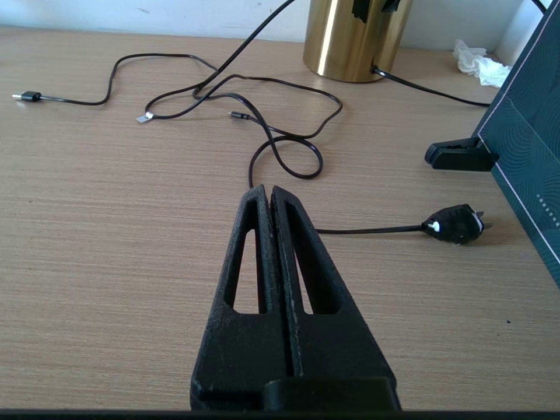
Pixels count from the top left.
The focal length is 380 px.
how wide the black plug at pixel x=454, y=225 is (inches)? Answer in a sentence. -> Edge to edge, the black plug at pixel x=454, y=225 spans 1.3 inches.
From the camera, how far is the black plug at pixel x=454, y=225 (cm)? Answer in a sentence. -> The depth of the black plug at pixel x=454, y=225 is 31.0 centimetres.
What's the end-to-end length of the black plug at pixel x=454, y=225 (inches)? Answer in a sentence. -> Judging from the image, the black plug at pixel x=454, y=225 is about 1.9 inches long.
